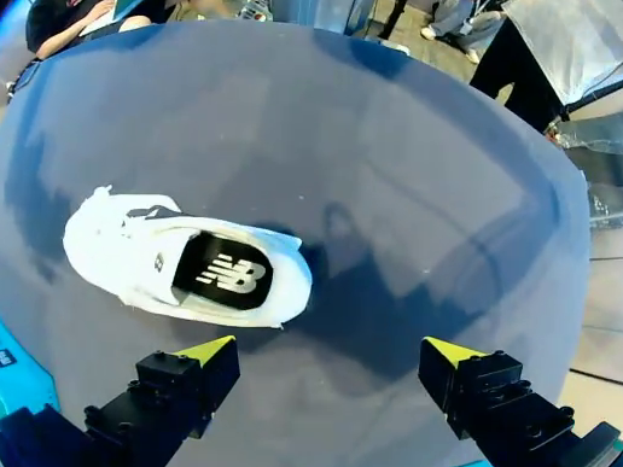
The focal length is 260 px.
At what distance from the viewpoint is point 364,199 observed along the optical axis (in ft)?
0.90

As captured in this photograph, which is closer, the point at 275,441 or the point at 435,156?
the point at 275,441

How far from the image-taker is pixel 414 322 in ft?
0.86

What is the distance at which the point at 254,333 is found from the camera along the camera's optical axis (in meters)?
0.25

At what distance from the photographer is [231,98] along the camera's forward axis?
27.6cm

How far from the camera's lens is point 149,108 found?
0.872 ft

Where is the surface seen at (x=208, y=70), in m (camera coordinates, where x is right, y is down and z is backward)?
(-0.146, -0.224, -0.279)

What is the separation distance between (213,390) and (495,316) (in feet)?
1.16

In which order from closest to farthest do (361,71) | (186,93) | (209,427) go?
(209,427) < (186,93) < (361,71)

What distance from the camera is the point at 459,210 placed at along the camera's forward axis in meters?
0.28

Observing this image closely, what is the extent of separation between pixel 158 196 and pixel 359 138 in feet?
0.79

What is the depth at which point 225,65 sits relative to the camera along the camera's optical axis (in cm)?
28.2

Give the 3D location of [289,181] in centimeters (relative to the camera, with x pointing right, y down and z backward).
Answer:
(-2.4, -5.5, -26.9)

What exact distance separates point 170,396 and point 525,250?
0.44 metres

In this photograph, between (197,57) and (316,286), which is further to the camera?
(197,57)

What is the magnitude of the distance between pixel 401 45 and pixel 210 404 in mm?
1797

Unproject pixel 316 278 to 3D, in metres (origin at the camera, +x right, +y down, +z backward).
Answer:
(0.005, 0.046, -0.259)

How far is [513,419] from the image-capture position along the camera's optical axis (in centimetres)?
3.6

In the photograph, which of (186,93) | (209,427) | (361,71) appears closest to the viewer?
(209,427)

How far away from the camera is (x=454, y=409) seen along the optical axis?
0.06 meters

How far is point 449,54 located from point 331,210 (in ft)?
6.04

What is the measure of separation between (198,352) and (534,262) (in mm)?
447

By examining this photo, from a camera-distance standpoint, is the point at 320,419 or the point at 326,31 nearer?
the point at 320,419
